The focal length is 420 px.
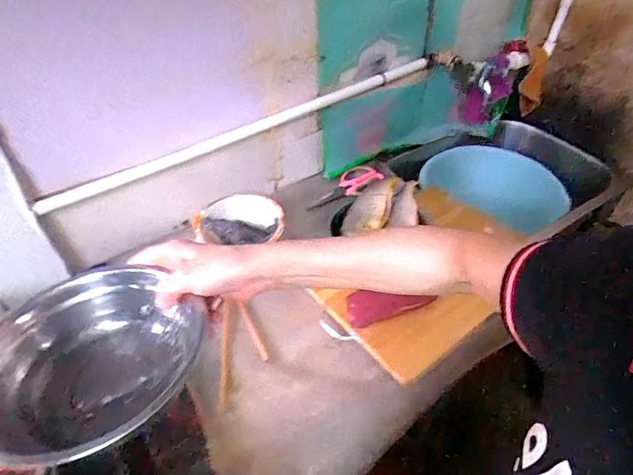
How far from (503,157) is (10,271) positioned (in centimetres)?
112.6

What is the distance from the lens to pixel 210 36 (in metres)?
0.69

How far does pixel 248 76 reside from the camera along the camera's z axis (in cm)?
73.8

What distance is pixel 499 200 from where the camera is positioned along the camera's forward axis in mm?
1187

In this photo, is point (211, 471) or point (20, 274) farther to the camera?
point (20, 274)

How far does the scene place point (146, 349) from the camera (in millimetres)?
402

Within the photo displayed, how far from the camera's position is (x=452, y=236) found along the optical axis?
42.0 centimetres

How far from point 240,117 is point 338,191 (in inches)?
9.75

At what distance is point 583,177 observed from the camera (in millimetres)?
1140

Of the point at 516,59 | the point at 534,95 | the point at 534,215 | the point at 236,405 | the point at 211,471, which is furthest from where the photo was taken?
the point at 534,215

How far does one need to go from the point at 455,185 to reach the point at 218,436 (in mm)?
914

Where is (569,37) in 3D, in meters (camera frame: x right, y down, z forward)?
(0.626, -0.494, 1.023)

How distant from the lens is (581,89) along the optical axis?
1047 mm

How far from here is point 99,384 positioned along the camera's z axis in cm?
37.9

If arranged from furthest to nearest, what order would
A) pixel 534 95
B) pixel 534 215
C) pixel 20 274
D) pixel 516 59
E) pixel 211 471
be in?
pixel 534 215 > pixel 534 95 > pixel 516 59 > pixel 20 274 > pixel 211 471

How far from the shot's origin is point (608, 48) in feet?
3.29

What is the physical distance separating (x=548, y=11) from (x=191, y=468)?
51.50 inches

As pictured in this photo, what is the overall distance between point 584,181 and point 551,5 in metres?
0.48

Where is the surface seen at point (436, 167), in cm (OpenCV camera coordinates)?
(32.4, -18.8, 112.6)

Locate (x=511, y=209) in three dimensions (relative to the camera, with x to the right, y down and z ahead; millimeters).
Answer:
(561, -80, 1192)

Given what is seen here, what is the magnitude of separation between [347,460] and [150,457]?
0.24 metres

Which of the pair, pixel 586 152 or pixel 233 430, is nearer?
pixel 233 430

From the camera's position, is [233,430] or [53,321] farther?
[233,430]
